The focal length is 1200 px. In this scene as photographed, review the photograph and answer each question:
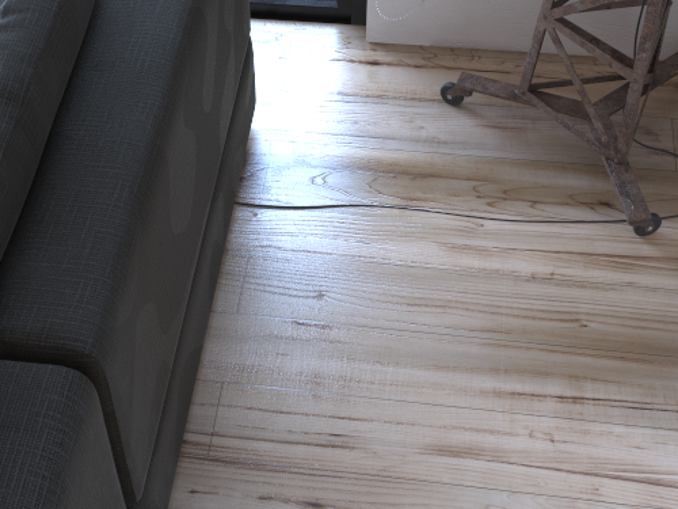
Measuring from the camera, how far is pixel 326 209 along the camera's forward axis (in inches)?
86.6

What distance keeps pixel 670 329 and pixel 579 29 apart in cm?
56

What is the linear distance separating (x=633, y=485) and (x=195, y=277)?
73 centimetres

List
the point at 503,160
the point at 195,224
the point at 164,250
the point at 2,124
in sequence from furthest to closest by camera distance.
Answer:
the point at 503,160 → the point at 195,224 → the point at 164,250 → the point at 2,124

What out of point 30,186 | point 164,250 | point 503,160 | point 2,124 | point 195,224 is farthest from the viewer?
point 503,160

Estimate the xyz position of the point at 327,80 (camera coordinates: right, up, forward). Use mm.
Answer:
(-24, 347, 2420)

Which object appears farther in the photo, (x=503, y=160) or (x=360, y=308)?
(x=503, y=160)

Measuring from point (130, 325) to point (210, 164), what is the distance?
1.66ft

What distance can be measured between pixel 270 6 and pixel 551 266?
2.79ft

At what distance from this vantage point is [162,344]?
1.61 meters

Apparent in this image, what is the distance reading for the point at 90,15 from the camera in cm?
163

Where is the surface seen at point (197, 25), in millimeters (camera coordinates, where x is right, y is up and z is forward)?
(-199, 320, 1677)

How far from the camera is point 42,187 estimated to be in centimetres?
144

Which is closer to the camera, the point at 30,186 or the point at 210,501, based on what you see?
the point at 30,186

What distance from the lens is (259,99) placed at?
2.39 meters

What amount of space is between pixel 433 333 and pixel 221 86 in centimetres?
54

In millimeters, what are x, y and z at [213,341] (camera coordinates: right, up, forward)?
(-211, -146, 2009)

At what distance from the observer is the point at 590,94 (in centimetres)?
240

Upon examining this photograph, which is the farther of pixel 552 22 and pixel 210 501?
pixel 552 22

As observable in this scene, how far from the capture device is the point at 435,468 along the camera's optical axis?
1861 millimetres

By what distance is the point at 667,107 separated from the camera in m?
2.38

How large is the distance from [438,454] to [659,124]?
33.7 inches

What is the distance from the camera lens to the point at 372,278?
210 centimetres
